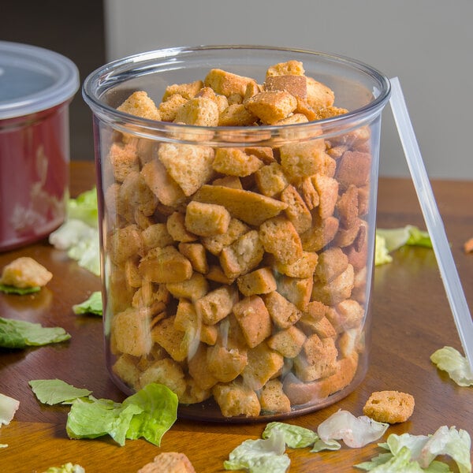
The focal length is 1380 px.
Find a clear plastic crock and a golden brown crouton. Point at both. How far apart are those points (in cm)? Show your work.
Clear plastic crock: at (237, 238), depth ≈ 66.3 cm
Golden brown crouton: at (241, 202), depth ≈ 65.4 cm
Difference across the image ≈ 1.7 cm
Depth difference = 66.3 - 65.4 = 0.9 cm
Total distance = √(difference across the image² + depth difference²) = √(1.7² + 0.9²) = 1.9 cm
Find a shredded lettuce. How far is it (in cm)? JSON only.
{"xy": [113, 414], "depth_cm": 69.2}
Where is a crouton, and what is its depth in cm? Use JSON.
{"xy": [389, 406], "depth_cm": 69.8}
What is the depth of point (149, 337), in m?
0.69
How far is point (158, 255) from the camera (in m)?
0.67
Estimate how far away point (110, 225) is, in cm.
71.0
